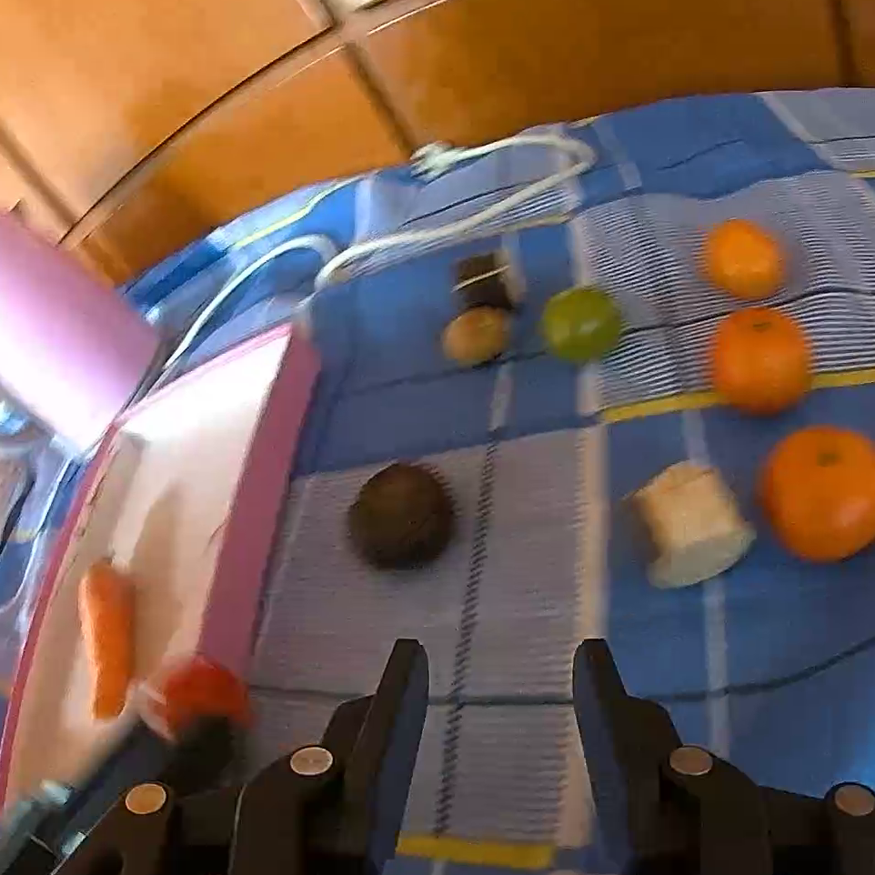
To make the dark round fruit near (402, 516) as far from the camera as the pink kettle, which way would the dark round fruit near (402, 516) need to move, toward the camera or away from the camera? Away from the camera
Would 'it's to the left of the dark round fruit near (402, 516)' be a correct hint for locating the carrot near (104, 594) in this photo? Yes
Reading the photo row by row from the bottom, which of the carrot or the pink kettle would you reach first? The carrot
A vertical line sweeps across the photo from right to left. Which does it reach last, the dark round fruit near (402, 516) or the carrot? The carrot
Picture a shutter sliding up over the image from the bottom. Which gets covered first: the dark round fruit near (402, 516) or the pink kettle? The dark round fruit
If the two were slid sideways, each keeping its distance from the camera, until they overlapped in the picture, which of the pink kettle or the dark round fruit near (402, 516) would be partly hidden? The pink kettle
